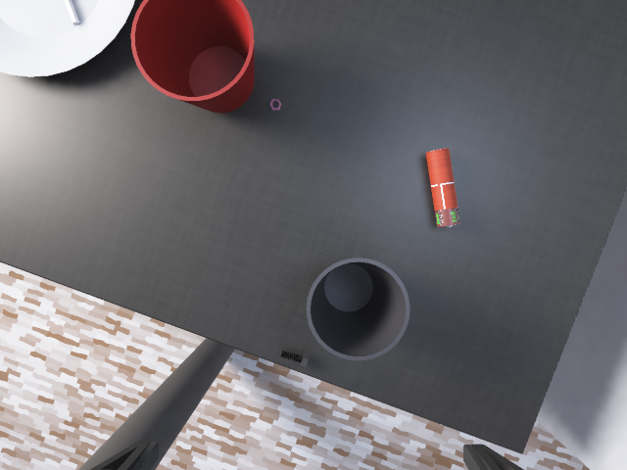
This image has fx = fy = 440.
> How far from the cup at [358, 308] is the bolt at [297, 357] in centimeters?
7.4
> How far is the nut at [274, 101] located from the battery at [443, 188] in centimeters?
17.6
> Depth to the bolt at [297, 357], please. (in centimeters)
41.4
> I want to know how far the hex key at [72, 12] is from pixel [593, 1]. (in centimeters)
48.5
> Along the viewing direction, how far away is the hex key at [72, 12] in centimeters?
40.5
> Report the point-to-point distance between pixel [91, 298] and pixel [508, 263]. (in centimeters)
132.0
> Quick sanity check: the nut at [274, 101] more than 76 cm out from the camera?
nope
